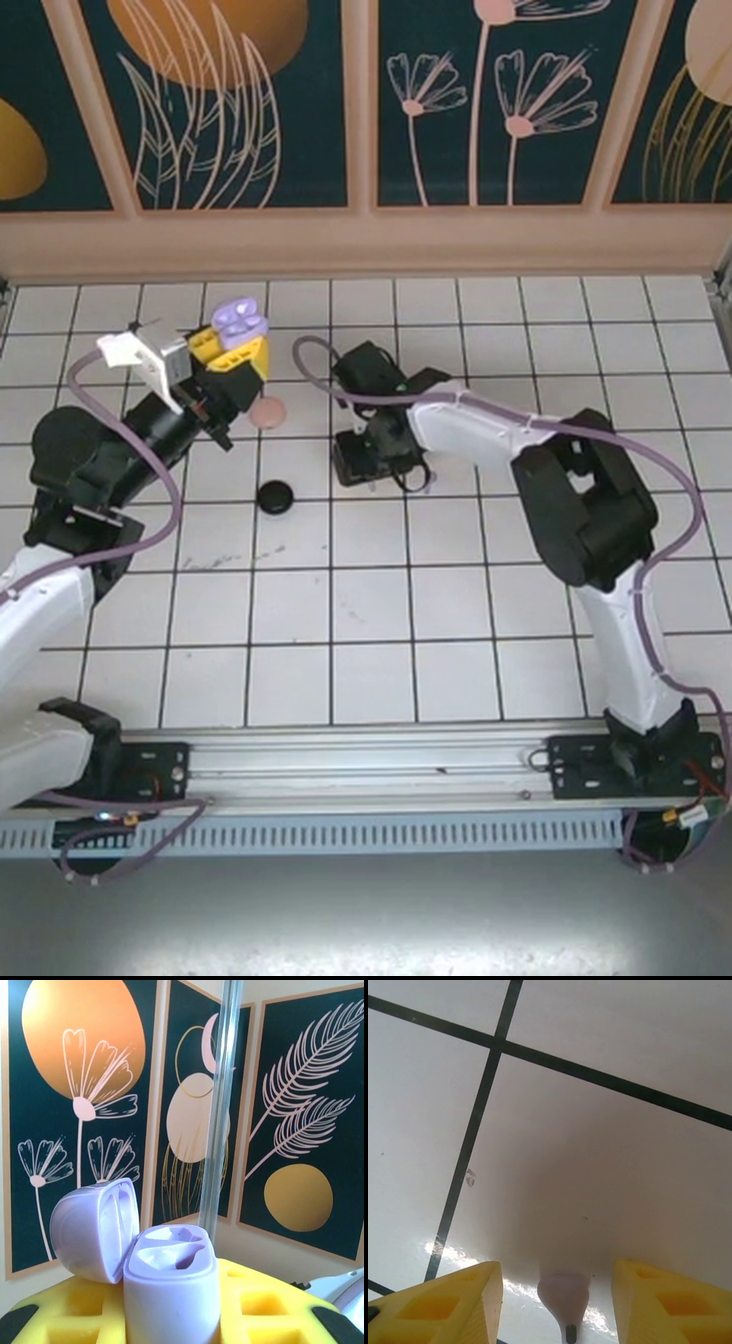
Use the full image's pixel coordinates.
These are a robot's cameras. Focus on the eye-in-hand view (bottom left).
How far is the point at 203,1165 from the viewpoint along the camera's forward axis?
919 millimetres

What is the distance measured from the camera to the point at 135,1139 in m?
0.688

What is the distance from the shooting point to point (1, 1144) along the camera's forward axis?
0.471 m

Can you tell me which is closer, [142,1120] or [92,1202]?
[92,1202]

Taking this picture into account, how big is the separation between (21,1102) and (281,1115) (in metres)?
0.614

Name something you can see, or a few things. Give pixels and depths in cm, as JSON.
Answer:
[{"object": "lilac charging case", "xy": [172, 1284], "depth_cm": 5.5}, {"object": "metal post", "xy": [218, 1109], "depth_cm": 89.0}]

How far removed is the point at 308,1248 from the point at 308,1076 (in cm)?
43.7

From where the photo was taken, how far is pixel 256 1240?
0.872m

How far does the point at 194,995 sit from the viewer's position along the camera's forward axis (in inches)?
29.77

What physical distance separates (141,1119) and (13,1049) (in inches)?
11.78

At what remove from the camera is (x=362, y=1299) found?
21.2 centimetres

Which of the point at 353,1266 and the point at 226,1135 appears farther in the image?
the point at 226,1135

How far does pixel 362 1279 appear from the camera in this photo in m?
0.227

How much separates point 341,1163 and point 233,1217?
33.8cm

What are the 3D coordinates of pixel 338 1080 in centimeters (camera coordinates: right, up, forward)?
(36.2, 18.9, 70.5)

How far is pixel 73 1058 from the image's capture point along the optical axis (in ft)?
1.772

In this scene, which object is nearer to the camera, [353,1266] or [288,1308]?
[288,1308]

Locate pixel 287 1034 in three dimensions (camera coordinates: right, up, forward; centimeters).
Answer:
(26.8, 32.2, 76.7)
